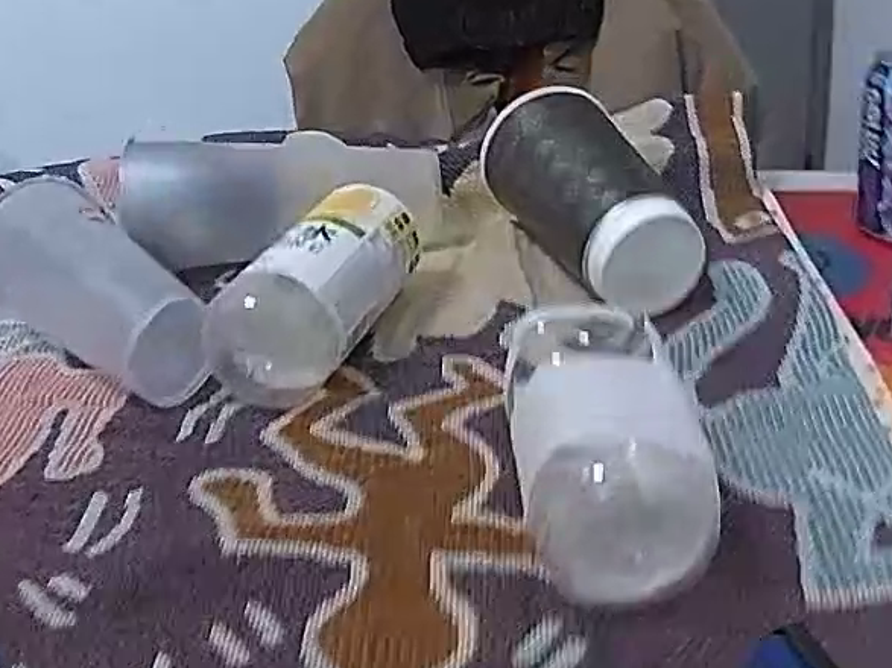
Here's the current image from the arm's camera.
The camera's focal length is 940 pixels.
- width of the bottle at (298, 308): 6.0cm
